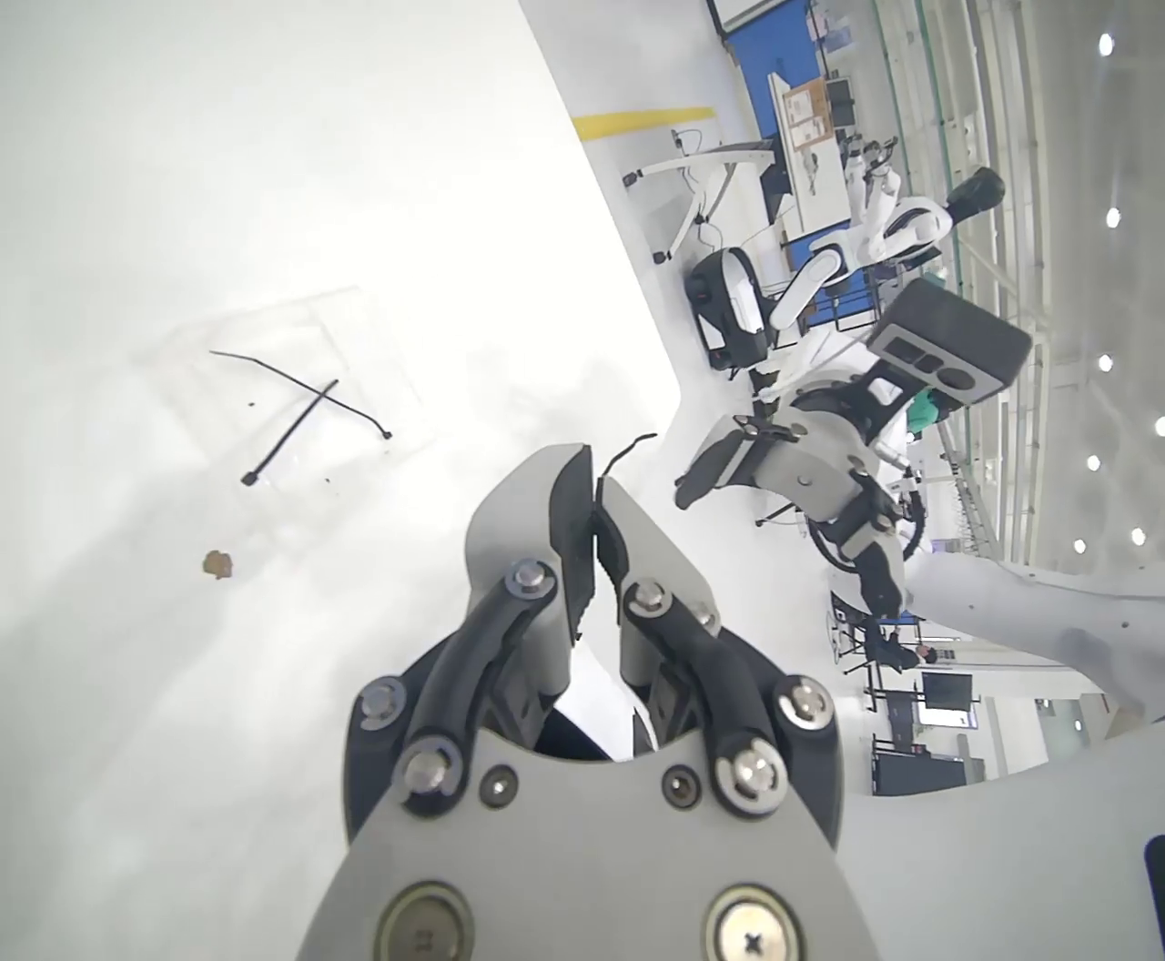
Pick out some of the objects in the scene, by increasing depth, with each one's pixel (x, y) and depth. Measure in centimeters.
brown crumpled piece: [219, 564], 19.8 cm
white desk: [288, 288], 23.6 cm
cardboard box: [807, 108], 168.6 cm
white desk: [821, 200], 193.8 cm
white desk: [733, 15], 386.1 cm
black monitor: [941, 691], 468.6 cm

